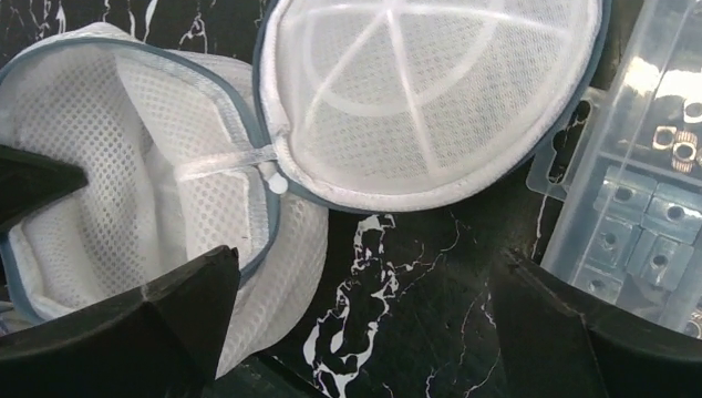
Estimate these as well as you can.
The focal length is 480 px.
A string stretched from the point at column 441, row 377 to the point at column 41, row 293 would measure 20 cm.
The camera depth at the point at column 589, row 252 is 19 cm.
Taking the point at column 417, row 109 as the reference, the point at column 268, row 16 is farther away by 5 cm.
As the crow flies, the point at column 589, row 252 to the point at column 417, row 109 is 9 cm.
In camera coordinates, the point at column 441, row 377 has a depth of 24 cm.
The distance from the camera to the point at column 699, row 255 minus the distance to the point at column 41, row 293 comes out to -7 cm.
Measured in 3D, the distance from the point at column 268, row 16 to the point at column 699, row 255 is 22 cm.
